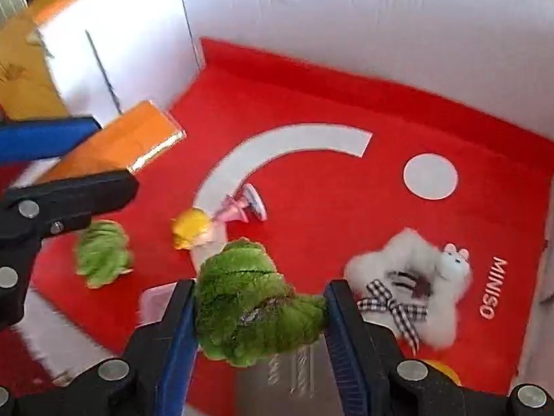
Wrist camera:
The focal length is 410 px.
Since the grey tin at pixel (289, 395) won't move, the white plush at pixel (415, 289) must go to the left in the image to meet it.
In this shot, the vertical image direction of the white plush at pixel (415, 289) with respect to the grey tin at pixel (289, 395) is up.
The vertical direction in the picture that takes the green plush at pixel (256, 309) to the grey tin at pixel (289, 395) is down.
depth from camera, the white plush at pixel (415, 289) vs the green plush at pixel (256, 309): farther
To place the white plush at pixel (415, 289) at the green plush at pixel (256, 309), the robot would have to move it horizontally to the left in the image.
